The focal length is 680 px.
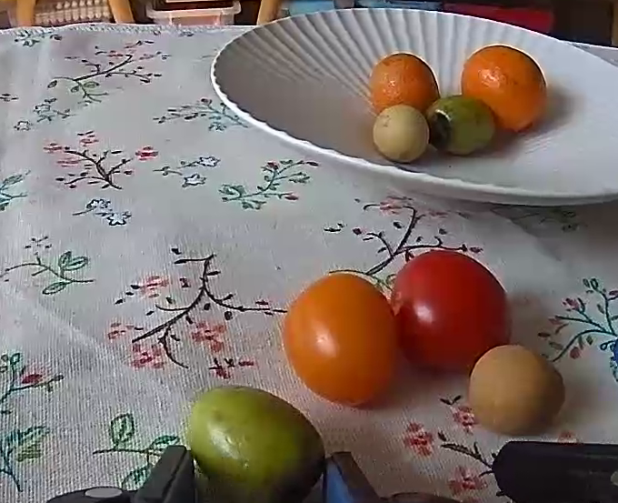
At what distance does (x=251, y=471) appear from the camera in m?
0.14

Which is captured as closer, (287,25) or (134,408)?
(134,408)

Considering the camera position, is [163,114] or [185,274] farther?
[163,114]

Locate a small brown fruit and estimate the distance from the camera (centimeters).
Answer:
(514, 387), 17.7 centimeters

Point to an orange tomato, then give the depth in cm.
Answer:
(339,337), 18.1 cm

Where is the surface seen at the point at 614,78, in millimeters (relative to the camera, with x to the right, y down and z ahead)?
(160, -92, 322)

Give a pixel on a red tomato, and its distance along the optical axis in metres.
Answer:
(451, 308), 0.190 metres

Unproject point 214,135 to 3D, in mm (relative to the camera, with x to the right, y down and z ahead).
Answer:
(-45, -56, 321)

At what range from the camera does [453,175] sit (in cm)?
29.2

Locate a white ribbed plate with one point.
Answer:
[596,160]

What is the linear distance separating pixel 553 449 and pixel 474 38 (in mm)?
272

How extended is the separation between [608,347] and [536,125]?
144mm

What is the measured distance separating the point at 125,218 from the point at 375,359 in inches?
4.68

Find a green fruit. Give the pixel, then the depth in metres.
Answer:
(253, 447), 0.143 metres

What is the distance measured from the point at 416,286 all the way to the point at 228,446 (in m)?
0.08

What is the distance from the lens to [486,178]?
0.958 feet

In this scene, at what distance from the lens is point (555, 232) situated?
268 mm

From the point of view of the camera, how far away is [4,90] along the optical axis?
13.60 inches

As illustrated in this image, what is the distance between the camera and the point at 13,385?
0.18 metres

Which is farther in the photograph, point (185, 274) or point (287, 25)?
point (287, 25)

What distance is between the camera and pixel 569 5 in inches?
59.01

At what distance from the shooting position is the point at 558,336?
21.9cm
